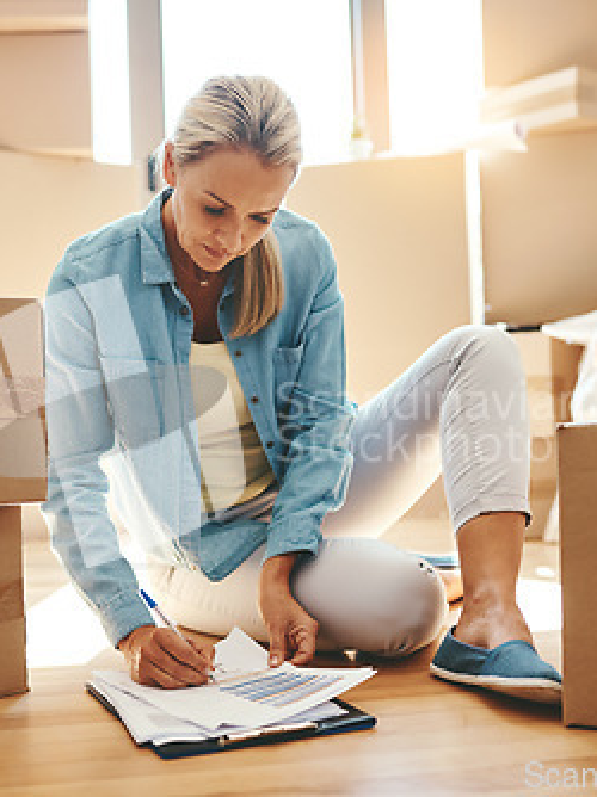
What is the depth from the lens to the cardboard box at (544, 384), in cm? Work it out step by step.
Opposite edges: (523, 331), (547, 438)
Physical size across the line of sight ≈ 24.9 cm
Size in the image = √((547 - 523)² + (438 - 331)²) = 110 px
Focal length ≈ 990 px
Distance = focal length · physical size / size in the image = 990 · 24.9 / 110 = 224.1 cm
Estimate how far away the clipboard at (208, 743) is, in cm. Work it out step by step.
Opposite edges: (96, 701), (376, 721)
Physical size across the line of sight ≈ 24.0 cm
Size in the image = √((376 - 96)² + (721 - 701)²) = 281 px
Distance = focal length · physical size / size in the image = 990 · 24.0 / 281 = 84.6 cm
